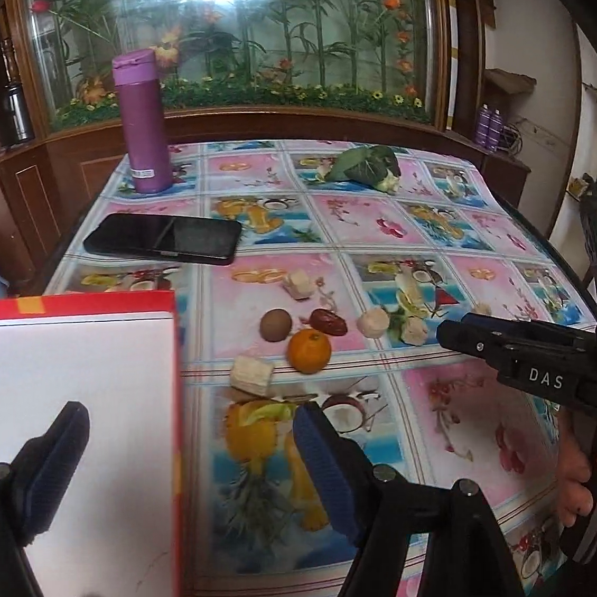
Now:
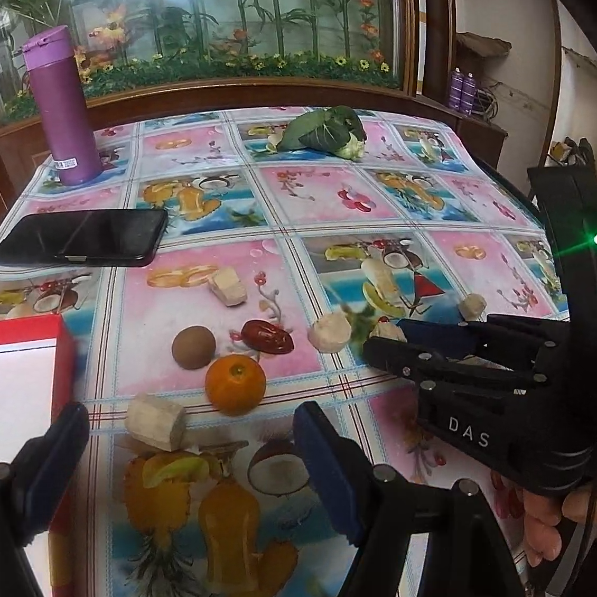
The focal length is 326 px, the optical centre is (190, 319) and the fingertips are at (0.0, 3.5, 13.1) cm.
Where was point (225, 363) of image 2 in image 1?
[305, 333]
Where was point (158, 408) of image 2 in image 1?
[259, 361]
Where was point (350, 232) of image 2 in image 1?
[387, 252]
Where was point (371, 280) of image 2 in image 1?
[402, 289]
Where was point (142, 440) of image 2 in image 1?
[242, 388]
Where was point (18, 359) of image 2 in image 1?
[125, 327]
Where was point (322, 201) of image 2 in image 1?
[364, 226]
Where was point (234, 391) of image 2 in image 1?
[312, 353]
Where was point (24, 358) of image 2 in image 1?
[131, 327]
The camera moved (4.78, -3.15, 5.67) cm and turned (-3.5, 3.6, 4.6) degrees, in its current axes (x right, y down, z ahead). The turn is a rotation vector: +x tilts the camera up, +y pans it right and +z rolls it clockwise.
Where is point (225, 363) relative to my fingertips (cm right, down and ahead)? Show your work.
Same point in image 1: (305, 333)
Lens distortion: small
With the camera's turn undone = (305, 333) rotated by (3.5, -3.6, -4.6) degrees = (282, 305)
Shift in y = 305 - 363 = -58 px
Pixels from centre = 305 - 319 = -14 px
Depth = (focal length * move down - pixels from centre * move ahead) / shift = (326 * (-3.15) - (-14) * 5.67) / (-58) = (-1026.9 - (-79.38)) / (-58) = -947.52 / (-58) = 16.3 cm
Right of the camera = (x - centre x) * depth / focal length = (225 - 190) * 16.3 / 326 = 1.8 cm
Down from the camera = (y - centre y) * depth / focal length = (363 - 319) * 16.3 / 326 = 2.2 cm
From the fingertips = (right, down, depth) - fingertips = (1.8, 2.2, 16.3) - (0.0, 3.5, 13.1) = (1.8, -1.3, 3.2) cm
If I closed now, would that point be between the fingertips? no
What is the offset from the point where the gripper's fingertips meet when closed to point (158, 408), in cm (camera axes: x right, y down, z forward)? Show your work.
Same point in image 1: (259, 361)
Lens distortion: small
With the camera's turn undone = (259, 361) rotated by (3.5, -3.6, -4.6) degrees = (240, 336)
Shift in x = 240 - 158 = 82 px
Pixels from centre = 240 - 190 = 50 px
Depth = (focal length * move right - pixels from centre * move ahead) / shift = (326 * 4.78 - 50 * 5.67) / 82 = (1558.28 - 283.5) / 82 = 1274.78 / 82 = 15.5 cm
Right of the camera ~ -1.6 cm
Down from the camera ~ 4.4 cm
From the fingertips = (right, down, depth) - fingertips = (-1.6, 4.4, 15.5) - (0.0, 3.5, 13.1) = (-1.6, 0.9, 2.4) cm
If I closed now, would that point be between the fingertips? no
